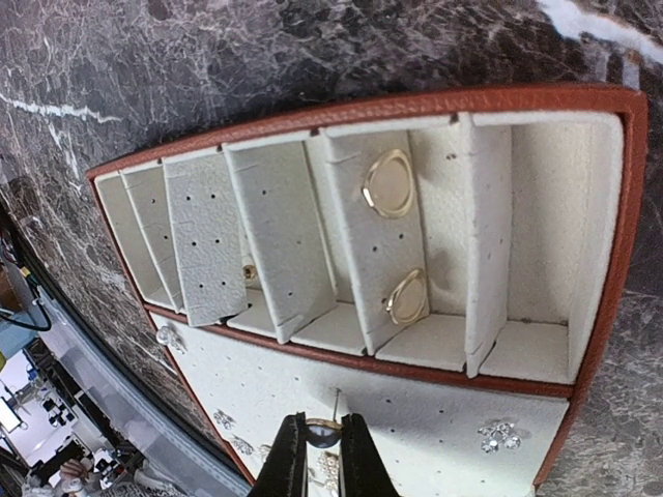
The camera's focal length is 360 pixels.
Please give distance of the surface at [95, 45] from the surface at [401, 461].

Approx. 19.4 cm

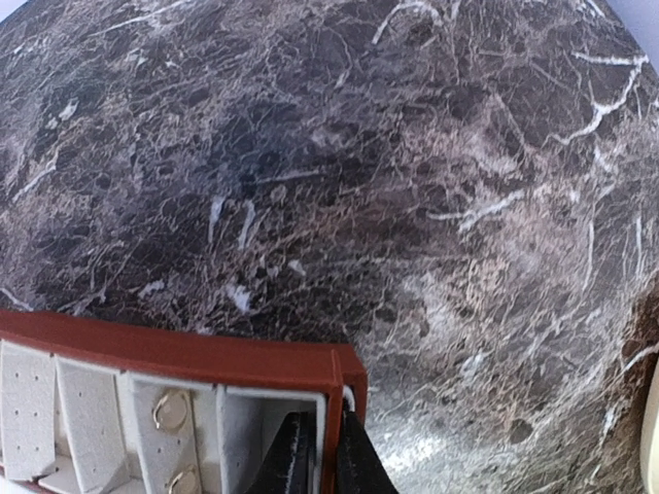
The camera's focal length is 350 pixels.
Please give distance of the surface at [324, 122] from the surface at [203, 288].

Approx. 10.3 cm

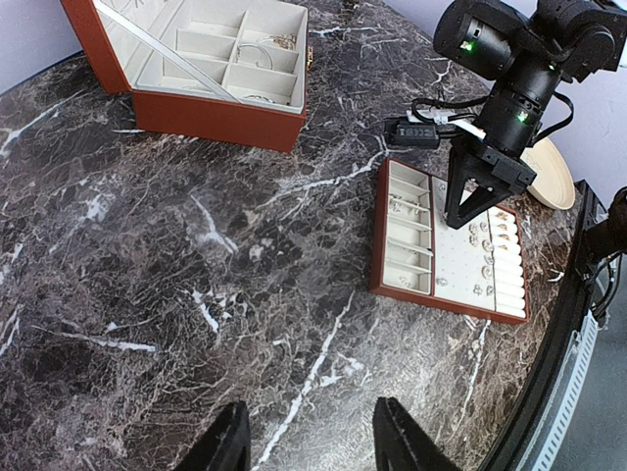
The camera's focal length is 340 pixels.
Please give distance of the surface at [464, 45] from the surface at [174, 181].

Approx. 28.9 cm

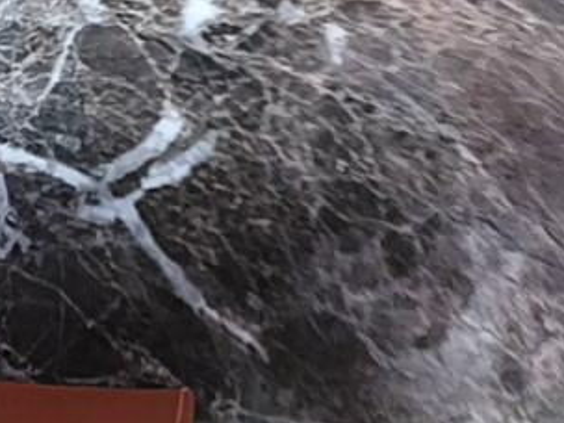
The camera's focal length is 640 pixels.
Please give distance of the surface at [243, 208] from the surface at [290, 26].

Approx. 4.1 cm

